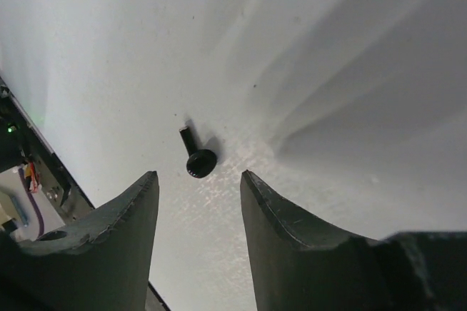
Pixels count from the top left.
### Project the fingertip-to-black earbud vector onto the approach axis: how long is it?
1.9 centimetres

